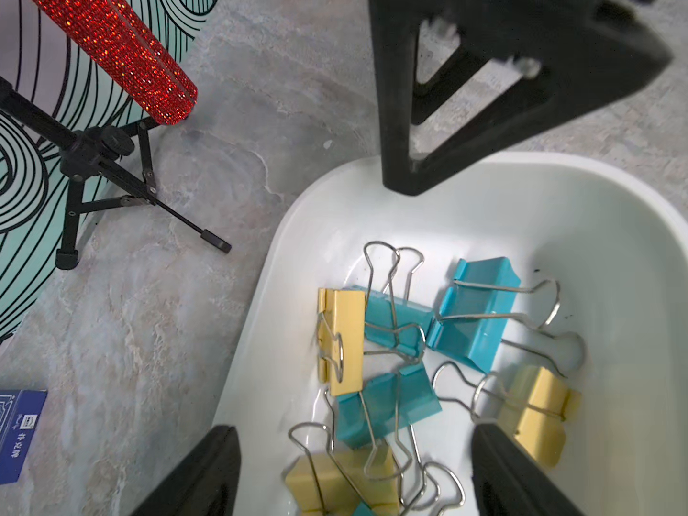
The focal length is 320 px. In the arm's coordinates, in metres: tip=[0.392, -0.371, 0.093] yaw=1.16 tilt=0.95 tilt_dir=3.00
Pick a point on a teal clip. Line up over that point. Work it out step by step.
Teal clip: at (415, 395)
Going straight down, the gripper lands at: (408, 431)
Error right in the picture ≈ 0.005 m
Error up in the picture ≈ 0.015 m
Picture right, in the arm's axes = (cos(yaw), sin(yaw)) = (cos(1.16), sin(1.16)) = (0.399, 0.917)
Picture up, in the arm's axes = (-sin(yaw), cos(yaw)) = (-0.917, 0.399)
Move = error right × picture right + error up × picture up = 0.005 × (0.399, 0.917) + 0.015 × (-0.917, 0.399) = (-0.012, 0.011) m
Target = tip + move = (0.392, -0.371) + (-0.012, 0.011) = (0.380, -0.360) m
Distance to move = √((-0.012)² + 0.011²) = 0.016 m
Lined up before moving (within 0.02 m)? 0.016 < 0.02, so yes
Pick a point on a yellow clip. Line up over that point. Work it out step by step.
Yellow clip: at (341, 305)
Going straight down, the gripper lands at: (408, 431)
Error right in the picture ≈ -0.029 m
Error up in the picture ≈ 0.058 m
Picture right, in the arm's axes = (cos(yaw), sin(yaw)) = (cos(1.16), sin(1.16)) = (0.399, 0.917)
Picture up, in the arm's axes = (-sin(yaw), cos(yaw)) = (-0.917, 0.399)
Move = error right × picture right + error up × picture up = -0.029 × (0.399, 0.917) + 0.058 × (-0.917, 0.399) = (-0.065, -0.003) m
Target = tip + move = (0.392, -0.371) + (-0.065, -0.003) = (0.327, -0.374) m
Distance to move = √((-0.065)² + (-0.003)²) = 0.065 m
Lined up before moving (within 0.02 m)? 0.065 ≥ 0.02, so no
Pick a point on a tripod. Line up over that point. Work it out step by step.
Tripod: at (99, 142)
Going straight down, the gripper lands at: (408, 431)
Error right in the picture ≈ -0.211 m
Error up in the picture ≈ 0.185 m
Picture right, in the arm's axes = (cos(yaw), sin(yaw)) = (cos(1.16), sin(1.16)) = (0.399, 0.917)
Picture up, in the arm's axes = (-sin(yaw), cos(yaw)) = (-0.917, 0.399)
Move = error right × picture right + error up × picture up = -0.211 × (0.399, 0.917) + 0.185 × (-0.917, 0.399) = (-0.254, -0.120) m
Target = tip + move = (0.392, -0.371) + (-0.254, -0.120) = (0.138, -0.491) m
Distance to move = √((-0.254)² + (-0.120)²) = 0.281 m
Lined up before moving (within 0.02 m)? 0.281 ≥ 0.02, so no
